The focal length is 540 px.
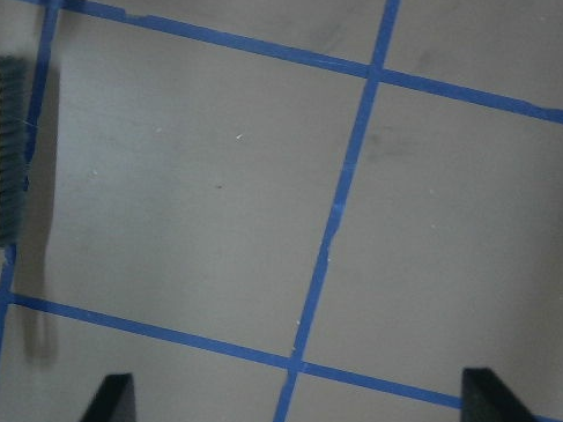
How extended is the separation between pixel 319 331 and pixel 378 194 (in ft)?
0.393

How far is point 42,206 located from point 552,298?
0.407m

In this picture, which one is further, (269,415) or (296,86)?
(269,415)

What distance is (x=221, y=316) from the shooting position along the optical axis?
43.6 centimetres

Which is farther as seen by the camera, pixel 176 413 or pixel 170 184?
pixel 176 413

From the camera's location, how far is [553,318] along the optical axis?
0.435 meters

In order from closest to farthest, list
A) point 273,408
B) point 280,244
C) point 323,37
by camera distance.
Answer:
point 323,37 → point 280,244 → point 273,408

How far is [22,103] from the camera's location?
15.71 inches

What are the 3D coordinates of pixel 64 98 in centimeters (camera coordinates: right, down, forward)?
(-16.6, -8.6, 40.0)

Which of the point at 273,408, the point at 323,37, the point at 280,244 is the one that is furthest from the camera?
the point at 273,408

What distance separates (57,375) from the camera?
1.467 ft

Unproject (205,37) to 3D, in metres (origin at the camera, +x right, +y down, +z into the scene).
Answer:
(-0.056, -0.128, 0.391)

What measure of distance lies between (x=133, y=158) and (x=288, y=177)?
121 millimetres

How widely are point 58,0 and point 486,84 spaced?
32.2 centimetres

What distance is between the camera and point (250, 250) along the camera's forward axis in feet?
1.393

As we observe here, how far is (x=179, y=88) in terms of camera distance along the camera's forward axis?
1.308ft

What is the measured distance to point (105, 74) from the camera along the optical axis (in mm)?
396

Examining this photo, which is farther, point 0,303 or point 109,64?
point 0,303

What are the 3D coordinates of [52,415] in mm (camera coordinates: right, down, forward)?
(-195, 175, 454)

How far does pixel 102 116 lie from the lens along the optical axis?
0.403 meters

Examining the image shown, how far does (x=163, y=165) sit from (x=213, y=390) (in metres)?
0.191

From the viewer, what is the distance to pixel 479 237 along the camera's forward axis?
1.384 feet

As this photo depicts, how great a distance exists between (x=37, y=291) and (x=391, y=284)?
285 mm
